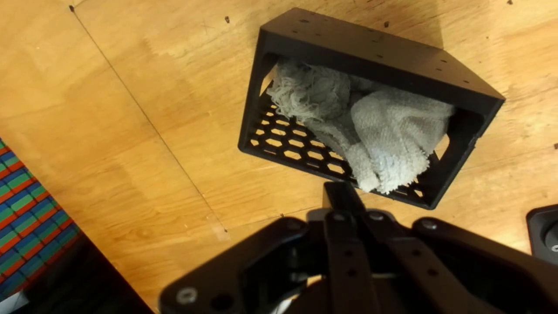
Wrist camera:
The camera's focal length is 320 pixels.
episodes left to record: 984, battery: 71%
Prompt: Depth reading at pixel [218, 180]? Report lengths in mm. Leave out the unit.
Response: 397

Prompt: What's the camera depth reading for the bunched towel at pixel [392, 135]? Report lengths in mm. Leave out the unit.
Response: 199

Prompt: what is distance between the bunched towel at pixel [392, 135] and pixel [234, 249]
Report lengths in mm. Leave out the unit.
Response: 134

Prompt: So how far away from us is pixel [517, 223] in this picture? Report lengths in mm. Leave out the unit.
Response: 349

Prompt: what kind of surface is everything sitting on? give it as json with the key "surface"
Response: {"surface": "light wood with a few dark specks"}

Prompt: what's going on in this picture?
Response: a robot gripper is over a black box with holes in it that has some crumpled whitish cloth inside, sitting on a wooden surface.

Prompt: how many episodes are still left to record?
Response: 984 episodes

